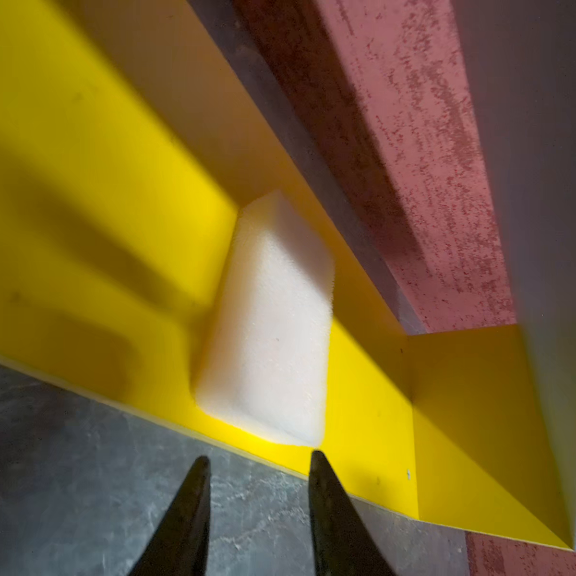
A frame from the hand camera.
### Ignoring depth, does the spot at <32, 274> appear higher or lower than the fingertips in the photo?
higher

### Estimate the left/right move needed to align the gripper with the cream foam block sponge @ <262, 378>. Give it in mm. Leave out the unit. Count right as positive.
2

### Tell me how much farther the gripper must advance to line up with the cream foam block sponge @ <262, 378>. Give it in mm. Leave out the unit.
43

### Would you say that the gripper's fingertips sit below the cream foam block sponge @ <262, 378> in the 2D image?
yes

